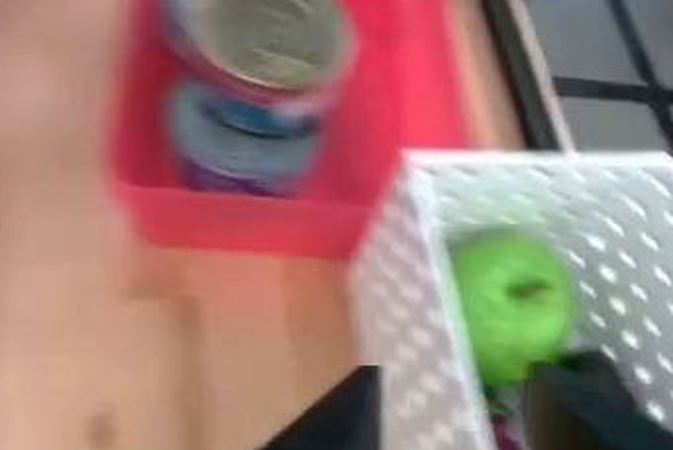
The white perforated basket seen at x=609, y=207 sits 10.2in from the gripper's fingertips.
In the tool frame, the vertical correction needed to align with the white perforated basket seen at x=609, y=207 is 0.9in down.
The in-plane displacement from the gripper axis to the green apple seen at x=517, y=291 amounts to 1.7in right and 2.2in down.
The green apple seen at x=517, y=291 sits 8.3in from the gripper's fingertips.
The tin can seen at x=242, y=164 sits 10.7in from the gripper's fingertips.
